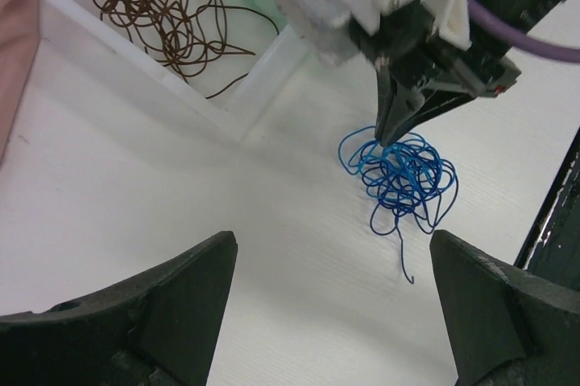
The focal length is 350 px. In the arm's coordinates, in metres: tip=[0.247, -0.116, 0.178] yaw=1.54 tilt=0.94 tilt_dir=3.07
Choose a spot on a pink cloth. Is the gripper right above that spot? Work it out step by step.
Pink cloth: pixel (14, 36)
Going straight down, the gripper lands at: (325, 225)
Offset right in the picture ≈ -0.251 m
Offset up in the picture ≈ 0.155 m
Picture right, in the arm's axes = (cos(yaw), sin(yaw)) = (cos(1.54), sin(1.54)) = (0.031, 1.000)
Picture up, in the arm's axes = (-sin(yaw), cos(yaw)) = (-1.000, 0.031)
Move = offset right × picture right + offset up × picture up = -0.251 × (0.031, 1.000) + 0.155 × (-1.000, 0.031) = (-0.163, -0.246) m
Target = tip + move = (0.247, -0.116) + (-0.163, -0.246) = (0.084, -0.362) m
Length of the move = √((-0.163)² + (-0.246)²) = 0.295 m
Lined up (within 0.02 m)? 0.295 ≥ 0.02, so no
